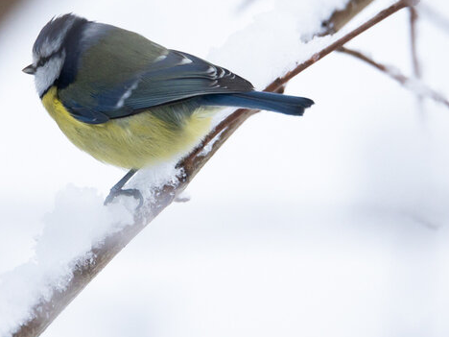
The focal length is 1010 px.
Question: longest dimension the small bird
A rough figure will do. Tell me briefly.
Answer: Around 11 centimetres long.

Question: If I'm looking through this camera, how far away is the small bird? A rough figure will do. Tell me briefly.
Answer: Estimated at 39 centimetres.

